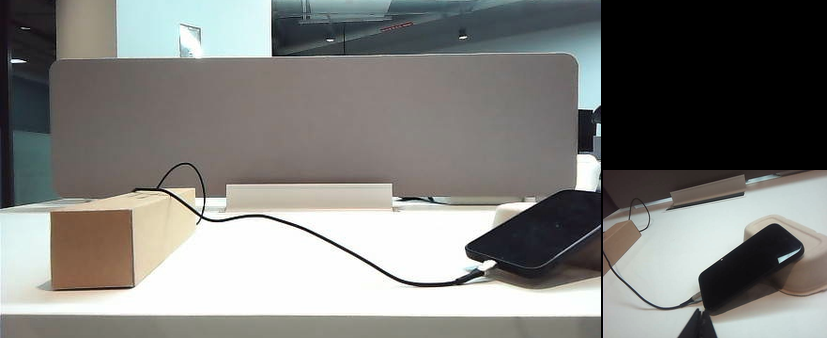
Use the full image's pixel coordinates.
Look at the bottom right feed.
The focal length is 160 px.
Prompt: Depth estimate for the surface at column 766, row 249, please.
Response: Along the camera's viewing axis, the surface at column 766, row 249 is 23.6 centimetres out.

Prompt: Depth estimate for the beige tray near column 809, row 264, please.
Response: Along the camera's viewing axis, the beige tray near column 809, row 264 is 21.0 centimetres out.

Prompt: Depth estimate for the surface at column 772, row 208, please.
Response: Along the camera's viewing axis, the surface at column 772, row 208 is 46.6 centimetres out.

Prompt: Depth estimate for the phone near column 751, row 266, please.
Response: Along the camera's viewing axis, the phone near column 751, row 266 is 23.1 centimetres out.

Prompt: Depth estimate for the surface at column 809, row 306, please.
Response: Along the camera's viewing axis, the surface at column 809, row 306 is 21.1 centimetres out.

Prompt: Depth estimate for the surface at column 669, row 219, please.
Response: Along the camera's viewing axis, the surface at column 669, row 219 is 64.2 centimetres out.

